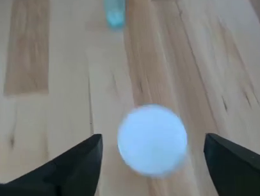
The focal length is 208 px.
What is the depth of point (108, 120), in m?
0.20
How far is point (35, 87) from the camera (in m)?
0.22
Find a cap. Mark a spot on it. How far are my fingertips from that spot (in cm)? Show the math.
Where the fingertips would meet: pixel (155, 143), depth: about 10.9 cm
Cap: pixel (152, 138), depth: about 13.1 cm
Ahead = object depth - fingertip depth = 13.1 - 10.9 = 2.2 cm
Right of the fingertips: about 0.0 cm
Down from the fingertips: about 0.1 cm
Straight-line distance = sqrt(ahead^2 + right^2 + down^2) = sqrt(2.2^2 + 0.0^2 + 0.1^2) = 2.2 cm
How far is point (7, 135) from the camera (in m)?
0.20
